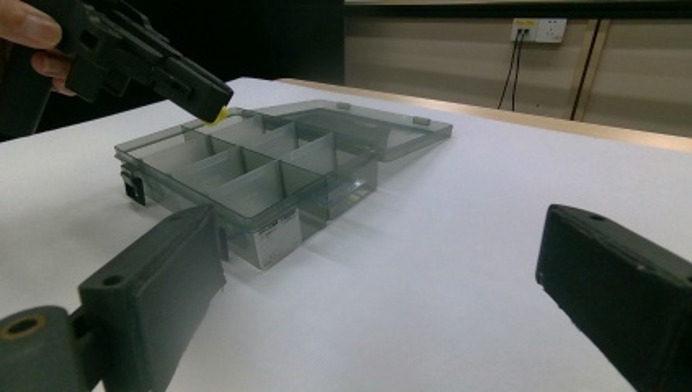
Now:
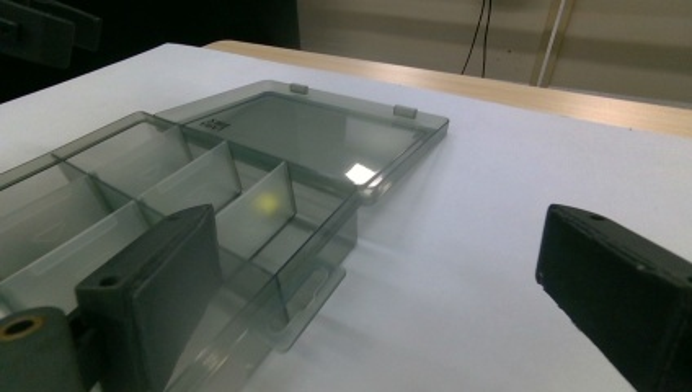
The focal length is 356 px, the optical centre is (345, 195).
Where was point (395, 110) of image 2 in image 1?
[414, 119]
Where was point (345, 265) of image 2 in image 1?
[366, 198]
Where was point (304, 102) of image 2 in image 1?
[346, 114]
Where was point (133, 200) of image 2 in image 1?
[236, 146]
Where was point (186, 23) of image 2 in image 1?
[254, 67]
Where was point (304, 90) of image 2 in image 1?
[347, 107]
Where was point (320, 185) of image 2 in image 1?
[354, 146]
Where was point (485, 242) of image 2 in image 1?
[465, 192]
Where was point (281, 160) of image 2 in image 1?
[330, 131]
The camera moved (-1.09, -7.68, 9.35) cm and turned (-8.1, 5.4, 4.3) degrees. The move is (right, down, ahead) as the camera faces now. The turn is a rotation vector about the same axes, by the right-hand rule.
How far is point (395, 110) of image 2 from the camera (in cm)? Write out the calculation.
Match in image 1: (414, 119)
Lens distortion: small
Without the rotation = (414, 119) rotated by (8.1, -5.4, -4.3) degrees = (374, 62)
Shift in y = 62 - 110 = -48 px
Pixels from centre = 62 - 195 = -133 px
Depth = (focal length * move down - pixels from centre * move ahead) / shift = (356 * (-7.68) - (-133) * 9.35) / (-48) = (-2734.08 - (-1243.55)) / (-48) = -1490.53 / (-48) = 31.1 cm
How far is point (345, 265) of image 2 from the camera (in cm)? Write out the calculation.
Match in image 1: (366, 198)
Lens distortion: small
Without the rotation = (366, 198) rotated by (8.1, -5.4, -4.3) degrees = (331, 147)
Shift in y = 147 - 265 = -118 px
Pixels from centre = 147 - 195 = -48 px
Depth = (focal length * move down - pixels from centre * move ahead) / shift = (356 * (-7.68) - (-48) * 9.35) / (-118) = (-2734.08 - (-448.8)) / (-118) = -2285.28 / (-118) = 19.4 cm
